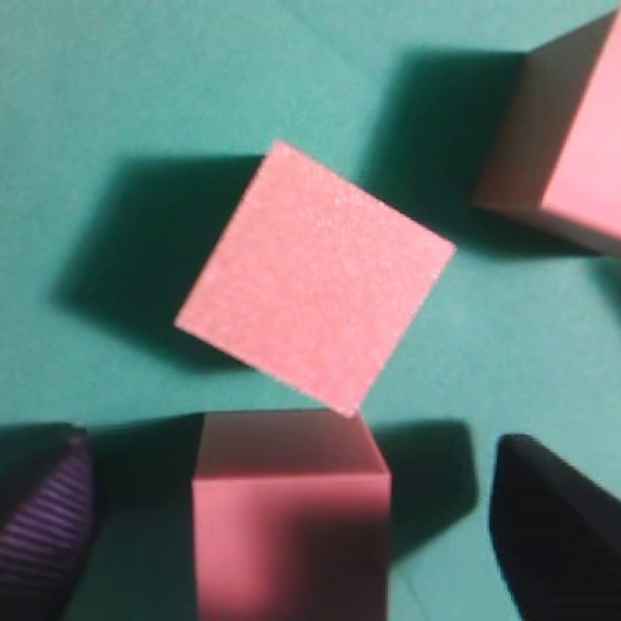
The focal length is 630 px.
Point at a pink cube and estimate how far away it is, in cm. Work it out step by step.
Location: (291, 485)
Edge pixels: (194, 515), (388, 515)
Size in pixels = 388 - 194 = 194 px
Physical size: about 3.0 cm
Distance from the camera = focal length * physical size / size in pixels = 630 * 3.0 / 194 = 9.7 cm
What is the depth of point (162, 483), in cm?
12.5
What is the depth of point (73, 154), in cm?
11.6
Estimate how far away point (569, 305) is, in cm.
12.6
